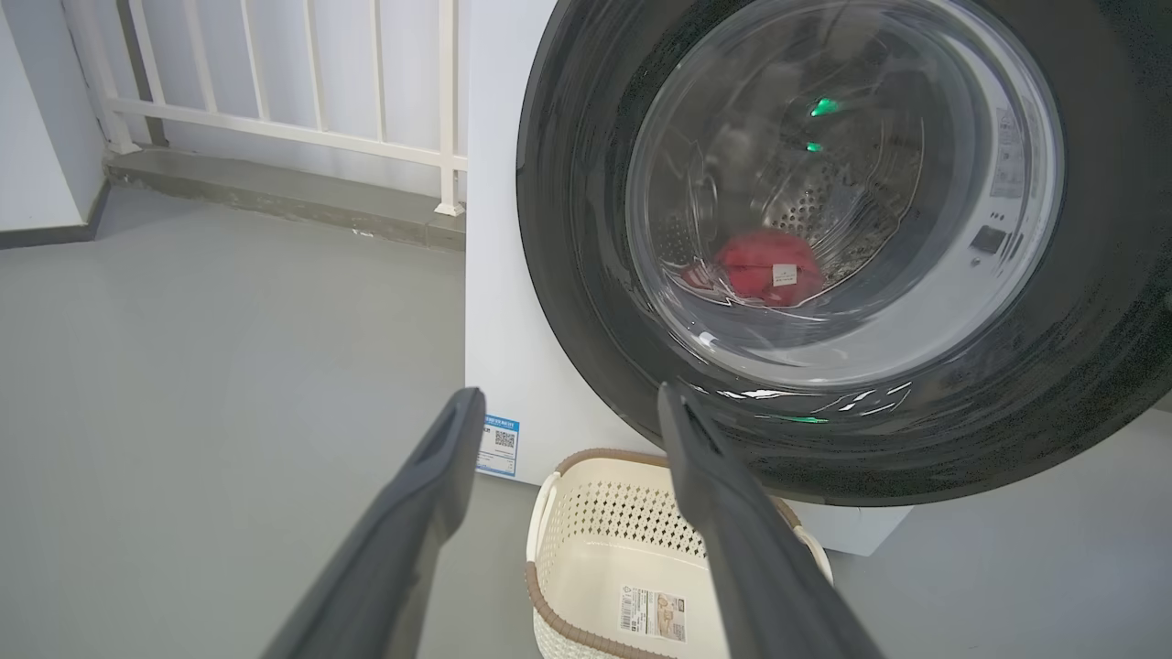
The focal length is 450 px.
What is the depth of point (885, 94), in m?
0.344
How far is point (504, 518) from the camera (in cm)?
56.2
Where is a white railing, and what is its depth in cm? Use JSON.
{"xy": [450, 98], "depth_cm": 99.6}
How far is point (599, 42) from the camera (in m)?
0.301
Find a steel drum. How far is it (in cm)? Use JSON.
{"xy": [823, 191], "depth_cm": 42.5}
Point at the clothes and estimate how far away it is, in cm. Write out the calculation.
Position in the image: (760, 265)
Endpoints: (729, 284), (812, 251)
Span in the image = sqrt((812 - 729)^2 + (284 - 251)^2) = 89 px
Physical span: about 9.1 cm
Depth = focal length * physical span / span in the image = 450 * 9.1 / 89 = 46.0 cm
